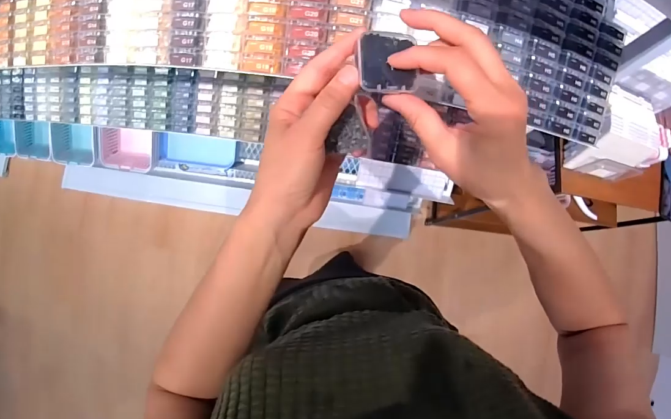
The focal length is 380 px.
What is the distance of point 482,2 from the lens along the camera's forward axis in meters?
0.327

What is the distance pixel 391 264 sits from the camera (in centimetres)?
139.6

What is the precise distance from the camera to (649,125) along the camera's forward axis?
46.4 cm

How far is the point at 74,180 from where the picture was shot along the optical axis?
122.3 centimetres

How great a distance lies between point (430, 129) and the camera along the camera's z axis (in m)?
0.250

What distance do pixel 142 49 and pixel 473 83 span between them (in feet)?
1.140

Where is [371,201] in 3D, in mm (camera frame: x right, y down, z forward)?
(118, -27, 1217)

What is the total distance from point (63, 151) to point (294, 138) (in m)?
0.878

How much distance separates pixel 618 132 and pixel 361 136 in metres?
0.471

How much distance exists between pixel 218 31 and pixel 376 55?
19.8 centimetres

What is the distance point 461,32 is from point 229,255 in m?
0.234

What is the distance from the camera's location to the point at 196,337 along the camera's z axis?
0.952 feet

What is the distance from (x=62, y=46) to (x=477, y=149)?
1.554 feet

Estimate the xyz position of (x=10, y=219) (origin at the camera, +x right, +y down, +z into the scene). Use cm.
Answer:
(-141.7, 4.5, 118.1)

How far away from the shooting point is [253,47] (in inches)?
13.94

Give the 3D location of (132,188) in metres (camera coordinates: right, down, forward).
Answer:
(-0.793, -0.083, 1.319)

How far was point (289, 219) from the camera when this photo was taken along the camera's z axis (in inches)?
10.94

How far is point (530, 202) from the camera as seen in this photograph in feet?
0.841
